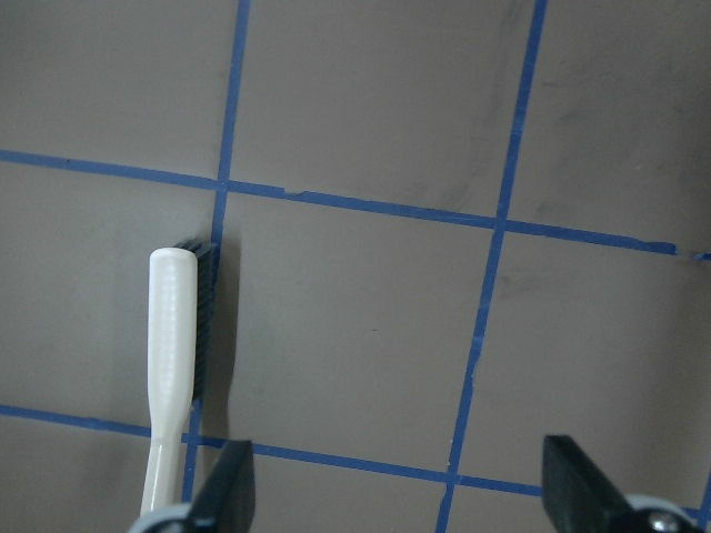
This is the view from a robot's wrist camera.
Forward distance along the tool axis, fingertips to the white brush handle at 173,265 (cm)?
24.6 cm
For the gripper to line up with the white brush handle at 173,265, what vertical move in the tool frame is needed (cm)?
up: 3.6 cm
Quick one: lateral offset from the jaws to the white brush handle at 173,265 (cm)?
left: 15.7 cm
